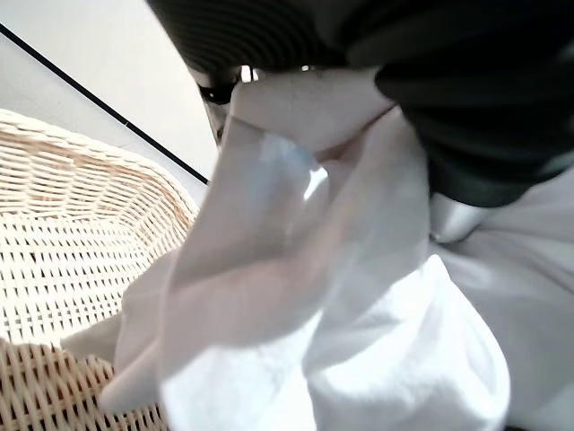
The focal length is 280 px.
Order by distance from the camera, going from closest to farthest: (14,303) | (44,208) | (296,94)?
(296,94) < (14,303) < (44,208)

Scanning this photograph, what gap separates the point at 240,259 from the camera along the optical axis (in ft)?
0.304

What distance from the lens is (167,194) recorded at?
0.286 metres

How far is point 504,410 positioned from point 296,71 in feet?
0.447

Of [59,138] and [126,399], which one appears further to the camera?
[59,138]

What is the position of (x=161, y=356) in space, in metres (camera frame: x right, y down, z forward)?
(-0.037, 0.036, 0.081)

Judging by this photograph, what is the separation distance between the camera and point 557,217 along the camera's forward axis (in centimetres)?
10.0

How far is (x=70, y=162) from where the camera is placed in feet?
0.720

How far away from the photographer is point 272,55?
7.3 centimetres

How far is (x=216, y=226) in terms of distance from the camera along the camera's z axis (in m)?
0.088

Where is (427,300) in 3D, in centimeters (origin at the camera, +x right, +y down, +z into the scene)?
(4.2, 2.2, 8.8)

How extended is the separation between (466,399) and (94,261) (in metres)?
0.262

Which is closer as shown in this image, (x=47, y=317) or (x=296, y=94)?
(x=296, y=94)

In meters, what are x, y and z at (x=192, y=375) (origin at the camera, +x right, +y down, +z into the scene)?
(-0.028, 0.040, 0.079)

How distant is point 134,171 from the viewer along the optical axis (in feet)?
0.861

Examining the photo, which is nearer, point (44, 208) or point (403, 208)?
point (403, 208)

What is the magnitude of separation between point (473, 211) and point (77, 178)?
273 mm

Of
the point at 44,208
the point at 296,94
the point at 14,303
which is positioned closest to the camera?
the point at 296,94

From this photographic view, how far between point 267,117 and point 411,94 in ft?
0.136

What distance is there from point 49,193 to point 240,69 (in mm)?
224

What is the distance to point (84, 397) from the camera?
16.9 centimetres

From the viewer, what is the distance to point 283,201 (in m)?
0.092
